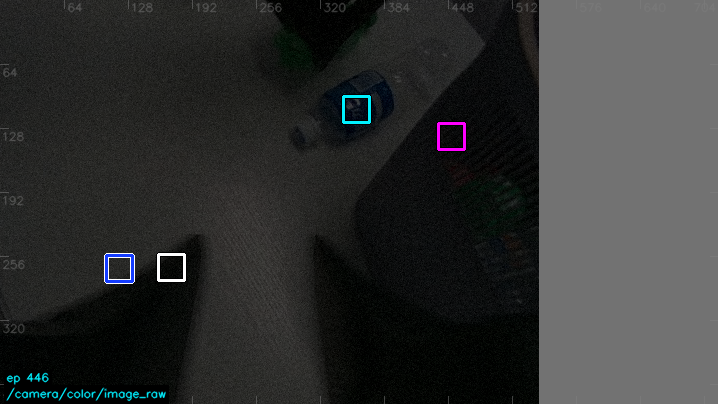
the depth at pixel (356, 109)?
0.455 meters
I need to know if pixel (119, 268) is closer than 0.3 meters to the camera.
no
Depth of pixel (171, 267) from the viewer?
0.110 meters
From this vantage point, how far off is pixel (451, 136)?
0.258 meters
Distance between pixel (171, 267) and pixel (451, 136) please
0.215 meters
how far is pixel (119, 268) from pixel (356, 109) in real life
0.308 meters
